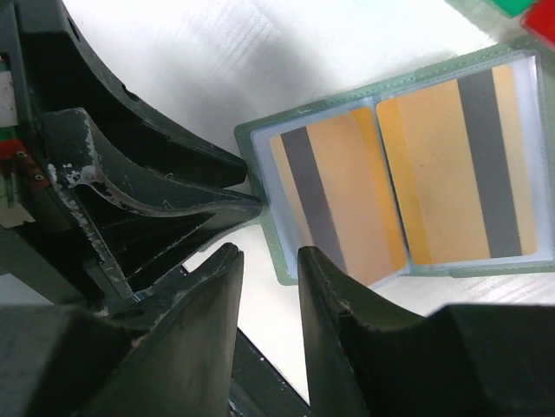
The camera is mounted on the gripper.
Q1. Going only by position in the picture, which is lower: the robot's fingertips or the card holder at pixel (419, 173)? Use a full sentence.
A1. In the picture, the robot's fingertips appear lower than the card holder at pixel (419, 173).

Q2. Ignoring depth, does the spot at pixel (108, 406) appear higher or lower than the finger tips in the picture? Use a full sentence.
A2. In the picture, the spot at pixel (108, 406) appears lower than the finger tips.

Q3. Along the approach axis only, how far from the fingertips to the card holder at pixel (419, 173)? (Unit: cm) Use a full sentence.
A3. The fingertips would come level with the card holder at pixel (419, 173) after a forward move of 4.0 cm.

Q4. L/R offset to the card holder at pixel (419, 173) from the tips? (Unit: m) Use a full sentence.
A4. The side-to-side move that centers the gripper on the card holder at pixel (419, 173) is 0.071 m to the right.

